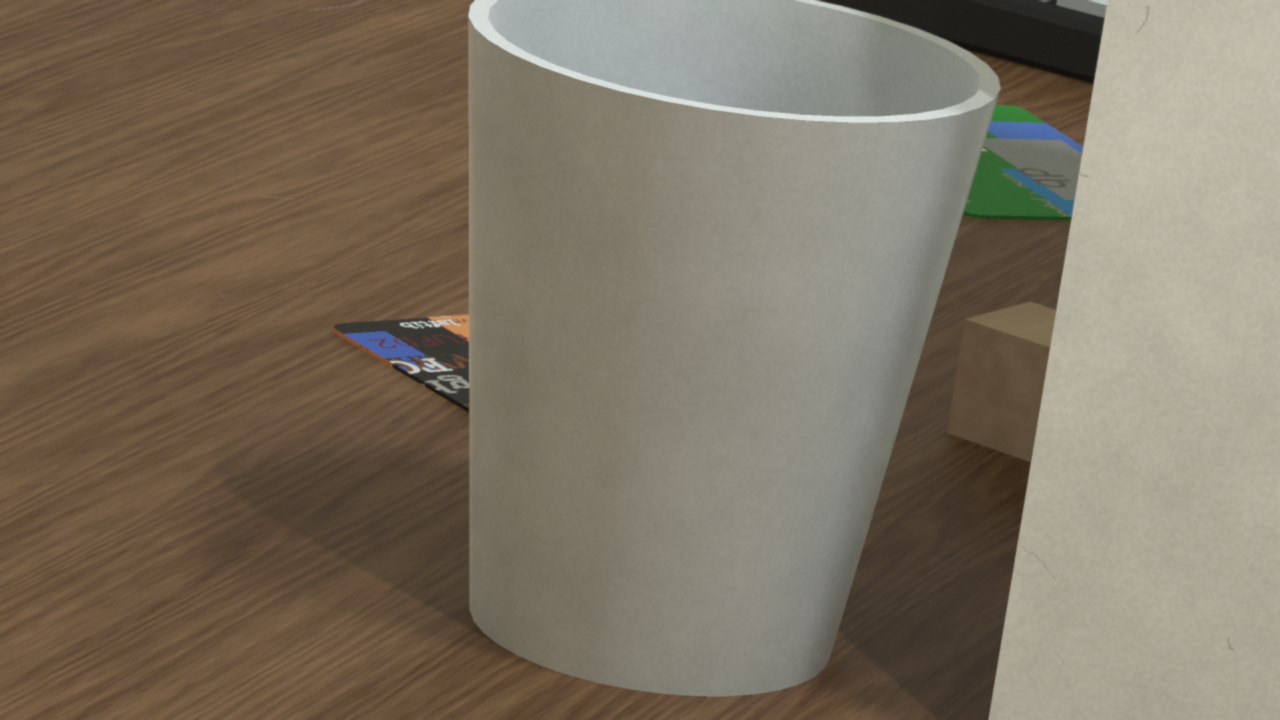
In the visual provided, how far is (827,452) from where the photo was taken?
827mm

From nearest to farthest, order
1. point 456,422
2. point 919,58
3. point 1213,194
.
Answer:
point 1213,194, point 919,58, point 456,422

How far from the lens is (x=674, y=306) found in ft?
2.66

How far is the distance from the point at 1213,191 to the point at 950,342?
0.804ft

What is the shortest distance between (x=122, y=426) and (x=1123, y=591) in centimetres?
19.4

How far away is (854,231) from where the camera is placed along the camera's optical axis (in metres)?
0.81

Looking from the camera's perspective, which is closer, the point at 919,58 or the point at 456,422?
the point at 919,58

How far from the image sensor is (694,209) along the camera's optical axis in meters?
0.80

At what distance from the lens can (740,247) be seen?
2.641ft

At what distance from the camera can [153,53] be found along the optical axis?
116.7 centimetres

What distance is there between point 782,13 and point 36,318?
17.4 cm

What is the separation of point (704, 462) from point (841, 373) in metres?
0.03

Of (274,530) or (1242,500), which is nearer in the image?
(1242,500)

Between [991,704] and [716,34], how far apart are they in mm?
122

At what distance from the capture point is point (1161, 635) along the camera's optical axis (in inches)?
32.14

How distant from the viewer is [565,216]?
81.2 centimetres

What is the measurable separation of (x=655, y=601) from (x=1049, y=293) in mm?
270

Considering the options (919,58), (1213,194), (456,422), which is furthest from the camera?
(456,422)

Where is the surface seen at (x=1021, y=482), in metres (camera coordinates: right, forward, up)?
(0.067, 0.962, -0.022)

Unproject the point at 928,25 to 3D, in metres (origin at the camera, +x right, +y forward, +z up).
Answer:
(0.067, 1.276, 0.078)

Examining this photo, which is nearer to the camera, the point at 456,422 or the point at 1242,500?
the point at 1242,500

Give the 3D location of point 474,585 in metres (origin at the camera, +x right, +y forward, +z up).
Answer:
(-0.026, 0.853, -0.035)

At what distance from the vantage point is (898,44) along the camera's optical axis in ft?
2.83
